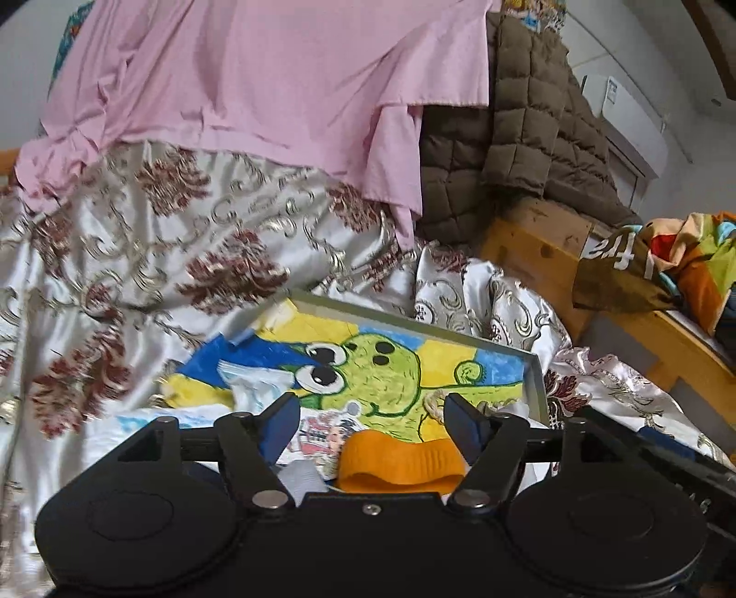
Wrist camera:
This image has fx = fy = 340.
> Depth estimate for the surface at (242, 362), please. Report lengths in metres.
0.37
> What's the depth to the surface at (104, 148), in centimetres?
56
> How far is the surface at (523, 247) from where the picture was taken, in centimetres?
63
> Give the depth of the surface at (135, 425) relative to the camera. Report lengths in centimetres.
20
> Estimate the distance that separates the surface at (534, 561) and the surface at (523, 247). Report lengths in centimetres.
67
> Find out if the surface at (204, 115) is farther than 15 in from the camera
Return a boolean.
true
